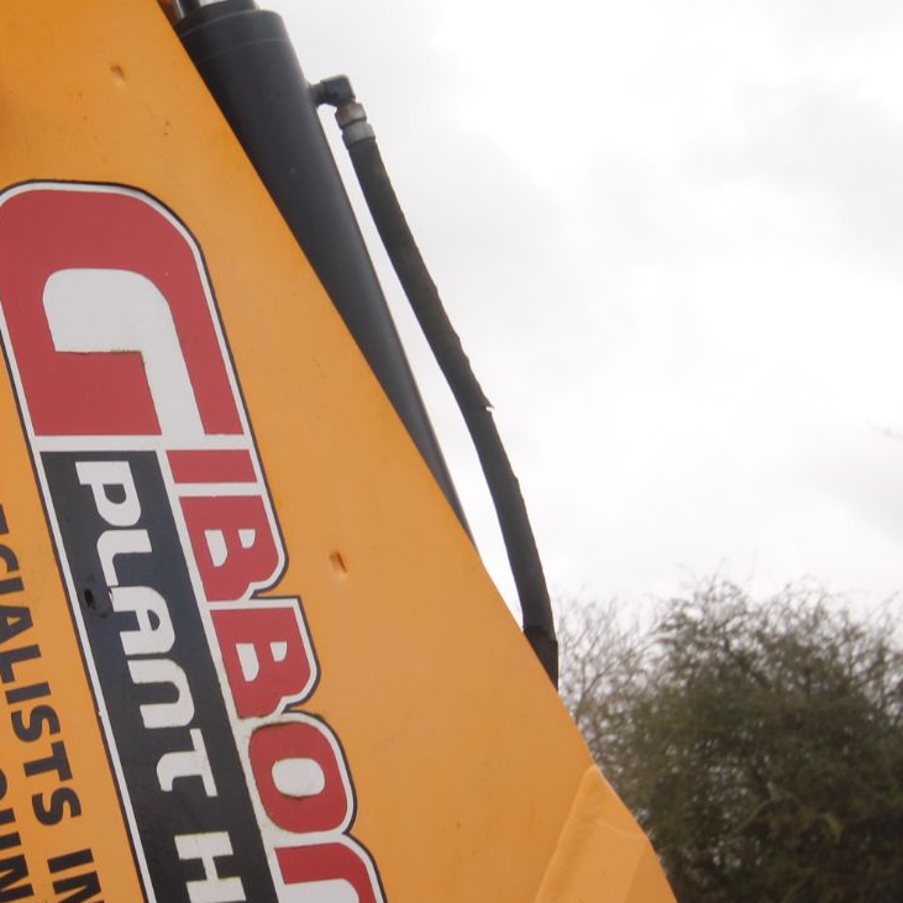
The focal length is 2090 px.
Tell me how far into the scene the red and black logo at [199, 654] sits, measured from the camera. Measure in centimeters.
About 124.3 cm.
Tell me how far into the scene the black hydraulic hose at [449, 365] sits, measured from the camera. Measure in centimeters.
About 160.8 cm.
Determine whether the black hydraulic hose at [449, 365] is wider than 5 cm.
no
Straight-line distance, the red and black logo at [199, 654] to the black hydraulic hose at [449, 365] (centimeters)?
44.8 cm or so.
